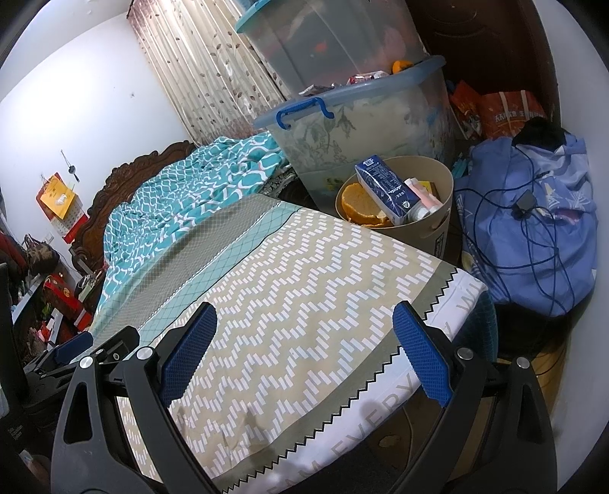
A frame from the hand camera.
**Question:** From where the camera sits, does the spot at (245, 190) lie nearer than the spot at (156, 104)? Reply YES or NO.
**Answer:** YES

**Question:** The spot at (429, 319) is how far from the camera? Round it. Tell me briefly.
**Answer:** Looks like 7in.

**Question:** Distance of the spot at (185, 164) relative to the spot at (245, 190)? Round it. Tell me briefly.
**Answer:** About 66in, straight-line.

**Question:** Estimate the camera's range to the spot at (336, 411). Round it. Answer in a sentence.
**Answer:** The spot at (336, 411) sits about 6in away.

